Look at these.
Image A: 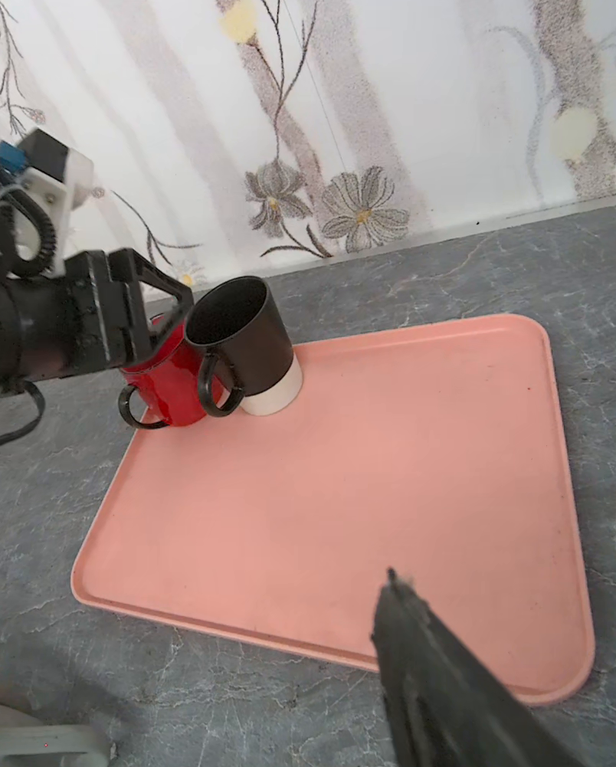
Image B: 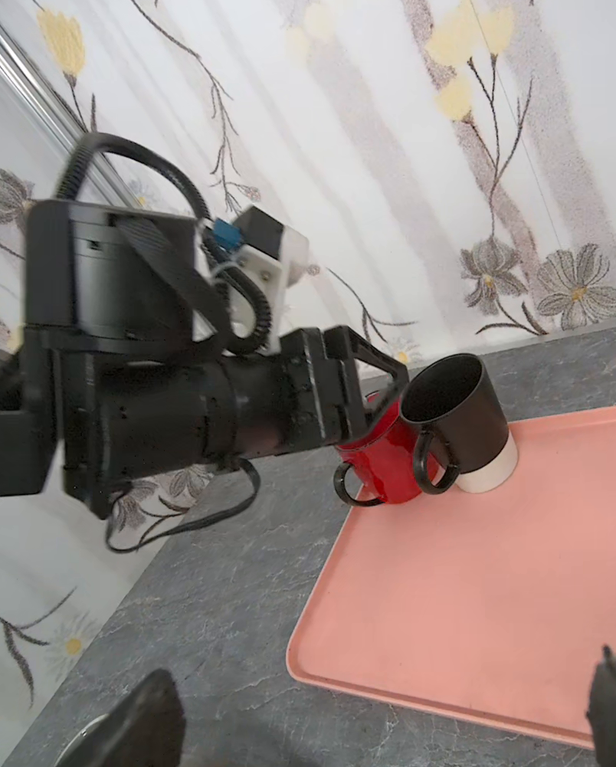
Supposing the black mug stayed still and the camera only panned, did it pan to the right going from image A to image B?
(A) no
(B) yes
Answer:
(A)
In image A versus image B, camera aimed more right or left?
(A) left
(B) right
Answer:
(B)
